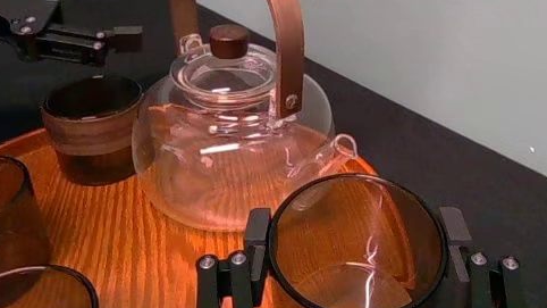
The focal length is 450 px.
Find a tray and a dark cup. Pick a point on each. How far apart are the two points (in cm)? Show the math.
Tray: at (108, 234), depth ≈ 28.8 cm
Dark cup: at (103, 160), depth ≈ 31.9 cm
Difference across the image ≈ 4.7 cm
Depth difference = 31.9 − 28.8 = 3.1 cm
Distance = √(difference across the image² + depth difference²) = √(4.7² + 3.1²) = 5.6 cm
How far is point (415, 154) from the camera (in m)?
0.394
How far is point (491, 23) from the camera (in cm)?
38.5
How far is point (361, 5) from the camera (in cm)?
48.9
